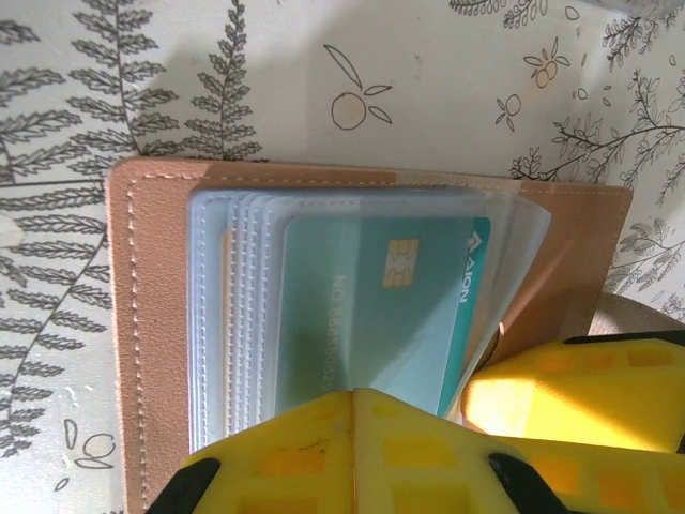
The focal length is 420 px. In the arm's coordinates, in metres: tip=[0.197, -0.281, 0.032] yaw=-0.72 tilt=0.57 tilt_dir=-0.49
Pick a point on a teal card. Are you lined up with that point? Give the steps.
Teal card: pixel (364, 310)
Where the gripper would land: (316, 371)
Offset right in the picture ≈ 0.006 m
Offset up in the picture ≈ 0.021 m
Picture right, in the arm's axes = (cos(yaw), sin(yaw)) = (cos(-0.72), sin(-0.72)) = (0.752, -0.659)
Picture up, in the arm's axes = (-sin(yaw), cos(yaw)) = (0.659, 0.752)
Move = offset right · picture right + offset up · picture up = 0.006 · (0.752, -0.659) + 0.021 · (0.659, 0.752) = (0.018, 0.012) m
Target = tip + move = (0.197, -0.281) + (0.018, 0.012) = (0.215, -0.269) m
Length of the move = √(0.018² + 0.012²) = 0.022 m
Lined up (within 0.02 m)? 0.022 ≥ 0.02, so no
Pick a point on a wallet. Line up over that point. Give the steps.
Wallet: pixel (150, 321)
Where the gripper would land: (316, 371)
Offset right in the picture ≈ -0.037 m
Offset up in the picture ≈ 0.025 m
Picture right, in the arm's axes = (cos(yaw), sin(yaw)) = (cos(-0.72), sin(-0.72)) = (0.752, -0.659)
Picture up, in the arm's axes = (-sin(yaw), cos(yaw)) = (0.659, 0.752)
Move = offset right · picture right + offset up · picture up = -0.037 · (0.752, -0.659) + 0.025 · (0.659, 0.752) = (-0.011, 0.043) m
Target = tip + move = (0.197, -0.281) + (-0.011, 0.043) = (0.186, -0.238) m
Length of the move = √((-0.011)² + 0.043²) = 0.044 m
Lined up before the move (within 0.02 m)? 0.044 ≥ 0.02, so no
